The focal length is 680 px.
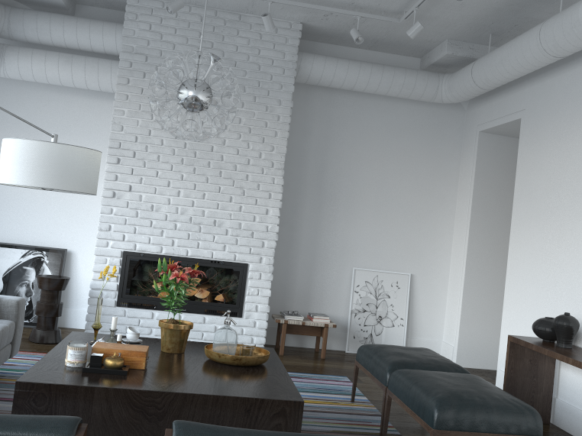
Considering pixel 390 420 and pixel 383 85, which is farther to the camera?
pixel 383 85

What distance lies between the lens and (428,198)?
7.32m

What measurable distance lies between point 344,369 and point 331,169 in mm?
2139

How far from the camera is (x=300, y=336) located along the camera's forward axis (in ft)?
23.3

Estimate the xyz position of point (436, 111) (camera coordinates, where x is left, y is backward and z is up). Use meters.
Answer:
(-1.59, -7.33, 1.17)

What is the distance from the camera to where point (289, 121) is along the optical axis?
6512 millimetres

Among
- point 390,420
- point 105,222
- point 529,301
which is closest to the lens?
point 390,420

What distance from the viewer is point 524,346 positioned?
4686mm

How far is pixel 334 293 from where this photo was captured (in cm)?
717

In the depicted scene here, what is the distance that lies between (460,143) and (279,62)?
2262mm

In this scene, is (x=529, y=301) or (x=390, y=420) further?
(x=529, y=301)

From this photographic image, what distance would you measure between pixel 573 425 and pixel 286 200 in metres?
3.54

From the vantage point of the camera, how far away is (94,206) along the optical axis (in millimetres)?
6851

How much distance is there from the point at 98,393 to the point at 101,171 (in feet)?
13.4

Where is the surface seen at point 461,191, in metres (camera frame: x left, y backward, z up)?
(-1.85, -7.26, 0.29)

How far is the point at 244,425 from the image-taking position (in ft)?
10.5

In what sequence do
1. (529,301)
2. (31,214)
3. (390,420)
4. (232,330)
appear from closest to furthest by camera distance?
(232,330) < (390,420) < (529,301) < (31,214)

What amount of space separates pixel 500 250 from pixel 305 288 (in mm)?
2071

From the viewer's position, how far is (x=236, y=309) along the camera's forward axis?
645 cm

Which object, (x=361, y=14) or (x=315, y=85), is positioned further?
(x=315, y=85)

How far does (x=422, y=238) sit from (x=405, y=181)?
649mm

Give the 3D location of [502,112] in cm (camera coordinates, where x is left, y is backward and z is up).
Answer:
(-204, -644, 102)

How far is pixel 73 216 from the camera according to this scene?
6.82 m
